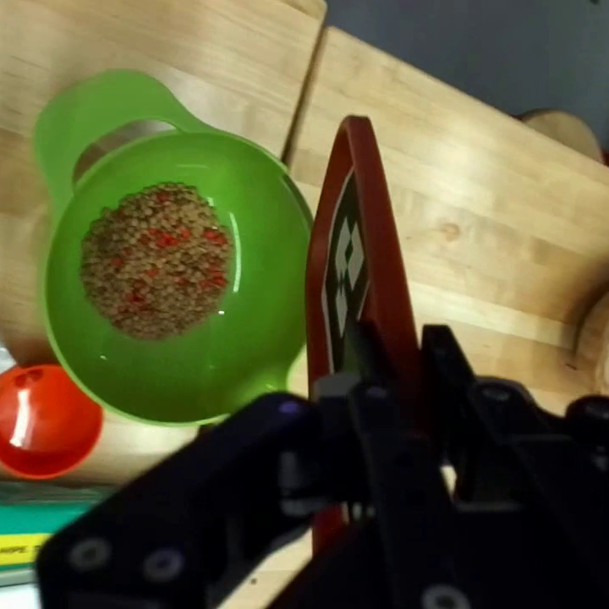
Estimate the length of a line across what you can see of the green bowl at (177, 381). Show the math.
True size ≈ 20.8 cm
Edges: (166, 87), (186, 424)
Apparent size = √((186 - 166)² + (424 - 87)²) = 338 px
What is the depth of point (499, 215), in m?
0.609
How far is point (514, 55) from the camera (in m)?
1.787
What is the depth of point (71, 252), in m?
0.401
